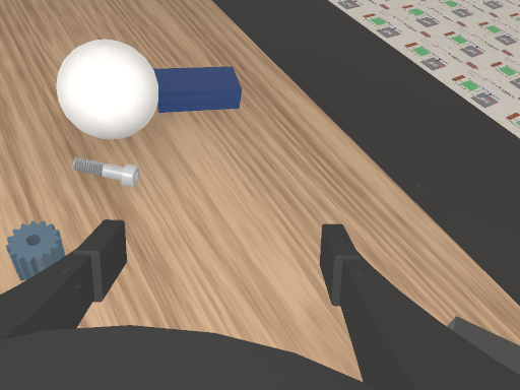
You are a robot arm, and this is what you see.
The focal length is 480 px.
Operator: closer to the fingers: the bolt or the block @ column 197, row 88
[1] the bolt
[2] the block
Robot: [1]
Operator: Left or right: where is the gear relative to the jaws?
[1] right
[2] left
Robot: [2]
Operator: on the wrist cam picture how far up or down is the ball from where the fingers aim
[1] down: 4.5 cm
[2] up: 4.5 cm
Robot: [2]
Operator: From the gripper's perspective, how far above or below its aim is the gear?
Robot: down: 1.9 cm
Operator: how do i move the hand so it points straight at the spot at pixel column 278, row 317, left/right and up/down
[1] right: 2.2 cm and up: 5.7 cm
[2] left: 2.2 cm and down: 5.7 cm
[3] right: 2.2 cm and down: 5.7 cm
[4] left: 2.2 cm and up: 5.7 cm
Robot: [3]
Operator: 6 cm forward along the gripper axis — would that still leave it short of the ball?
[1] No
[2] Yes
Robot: [2]
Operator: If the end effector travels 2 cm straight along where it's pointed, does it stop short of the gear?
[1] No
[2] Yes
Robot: [2]
